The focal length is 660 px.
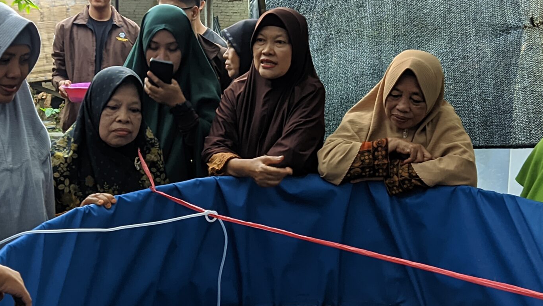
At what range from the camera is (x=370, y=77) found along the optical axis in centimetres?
419

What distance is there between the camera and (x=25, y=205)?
2.67m

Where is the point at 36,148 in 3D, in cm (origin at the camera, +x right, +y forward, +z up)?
(-98, 275, 2)

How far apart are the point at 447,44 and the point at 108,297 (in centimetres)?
226

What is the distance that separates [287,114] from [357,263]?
88cm

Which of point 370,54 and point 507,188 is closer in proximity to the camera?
point 370,54

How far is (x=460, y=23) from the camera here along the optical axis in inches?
144

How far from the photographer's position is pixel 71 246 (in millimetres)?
2743

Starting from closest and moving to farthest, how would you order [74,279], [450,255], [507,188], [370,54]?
[74,279] < [450,255] < [370,54] < [507,188]

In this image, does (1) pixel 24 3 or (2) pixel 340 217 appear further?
(1) pixel 24 3

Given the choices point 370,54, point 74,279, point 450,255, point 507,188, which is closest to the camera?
point 74,279

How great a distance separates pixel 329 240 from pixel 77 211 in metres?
1.38

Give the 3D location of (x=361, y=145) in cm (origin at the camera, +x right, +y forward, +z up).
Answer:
(46, 338, 4)

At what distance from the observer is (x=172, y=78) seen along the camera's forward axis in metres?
3.81

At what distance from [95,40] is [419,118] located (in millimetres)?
3056

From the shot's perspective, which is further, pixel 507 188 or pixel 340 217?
pixel 507 188

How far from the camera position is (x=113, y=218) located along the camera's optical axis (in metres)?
2.99

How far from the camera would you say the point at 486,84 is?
142 inches

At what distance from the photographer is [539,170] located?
3.22 meters

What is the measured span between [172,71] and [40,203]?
1178mm

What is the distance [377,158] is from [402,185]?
18cm

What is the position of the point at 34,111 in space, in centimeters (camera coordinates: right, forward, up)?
(-99, 274, 17)

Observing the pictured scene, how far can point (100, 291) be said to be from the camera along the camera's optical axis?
9.97 ft
